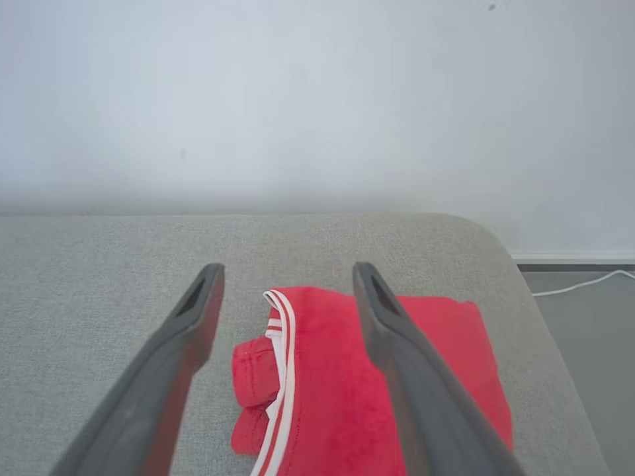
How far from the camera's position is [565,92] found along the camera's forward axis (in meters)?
0.411

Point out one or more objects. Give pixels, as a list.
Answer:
- garment (333, 390)

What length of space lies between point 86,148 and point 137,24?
217mm

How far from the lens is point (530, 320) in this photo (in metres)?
0.358

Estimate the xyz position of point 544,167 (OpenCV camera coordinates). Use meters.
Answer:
(0.350, -0.109, 0.515)

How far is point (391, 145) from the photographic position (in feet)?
1.547

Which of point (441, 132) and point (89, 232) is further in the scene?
point (441, 132)

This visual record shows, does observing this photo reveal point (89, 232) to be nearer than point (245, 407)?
No

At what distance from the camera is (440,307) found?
272mm

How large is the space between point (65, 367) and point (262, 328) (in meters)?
0.177

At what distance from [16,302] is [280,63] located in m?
0.379

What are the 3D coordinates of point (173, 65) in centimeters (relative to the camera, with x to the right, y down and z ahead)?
(-16.8, -20.3, 36.6)

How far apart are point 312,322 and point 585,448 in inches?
10.86

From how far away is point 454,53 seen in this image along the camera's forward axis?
1.210ft

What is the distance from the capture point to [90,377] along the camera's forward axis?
26.7cm

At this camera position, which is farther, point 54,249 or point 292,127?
point 292,127

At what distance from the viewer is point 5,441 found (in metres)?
0.234

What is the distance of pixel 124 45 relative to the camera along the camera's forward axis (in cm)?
34.4
